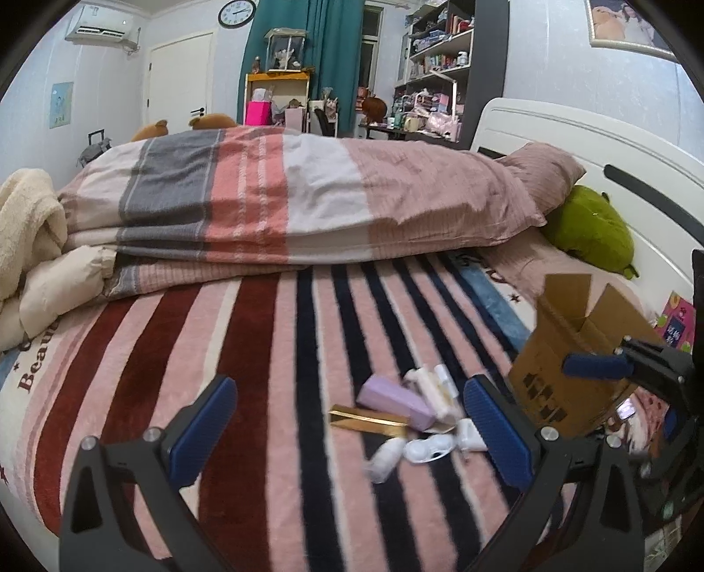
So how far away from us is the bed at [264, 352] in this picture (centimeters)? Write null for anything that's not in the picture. 35.4 cm.
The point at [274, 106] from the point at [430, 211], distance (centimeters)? 241.0 cm.
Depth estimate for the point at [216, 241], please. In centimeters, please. 43.8 cm.
